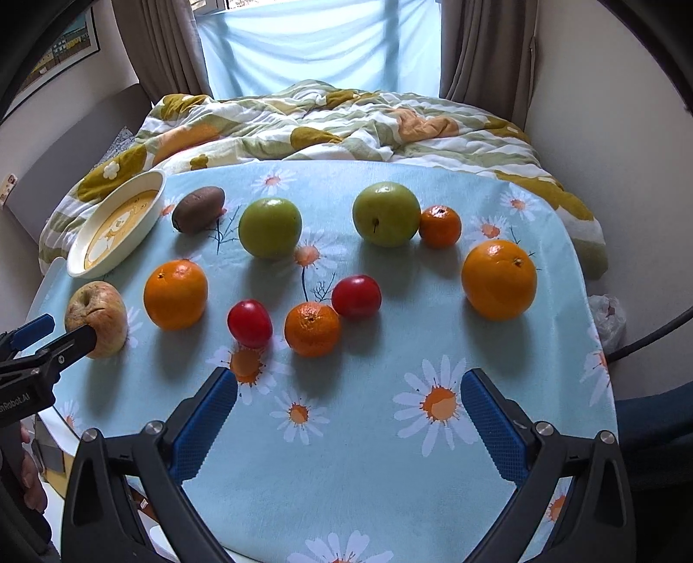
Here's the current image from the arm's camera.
Question: What's the as-the-crow-flies distance from the smaller mandarin at pixel <441, 225> to the cherry tomato at pixel <357, 298>?
Answer: Straight line: 9.1 cm.

Question: Planning a pinch grasp on the cherry tomato at pixel <357, 298>: how wide is it?
Answer: About 3.2 cm across.

Question: Teleop here, how wide is the green apple at pixel <386, 211> so I can set the jaws?
Answer: About 5.1 cm, judging by the image.

